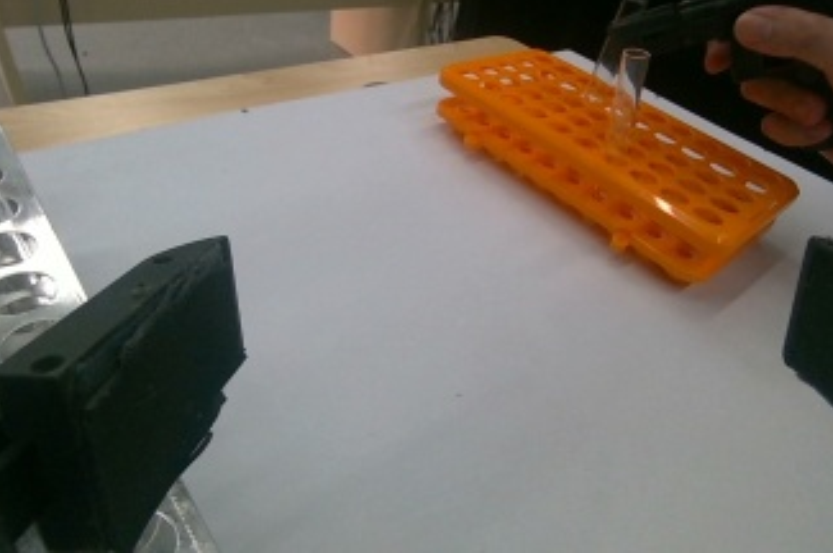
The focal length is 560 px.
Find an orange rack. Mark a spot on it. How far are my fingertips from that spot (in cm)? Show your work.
Where the fingertips would meet: pixel (502, 255), depth ~ 11.2 cm
Orange rack: pixel (683, 198), depth ~ 33.5 cm
Forward = object depth - fingertip depth = 33.5 - 11.2 = 22.3 cm
Right of the fingertips ~ 12.9 cm
Down from the fingertips ~ -3.1 cm
Straight-line distance = sqrt(forward**2 + right**2 + down**2) = sqrt(22.3**2 + 12.9**2 + (-3.1)**2) = 25.9 cm
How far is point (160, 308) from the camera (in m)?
0.070
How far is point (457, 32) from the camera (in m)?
1.552
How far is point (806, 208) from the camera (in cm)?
44.9
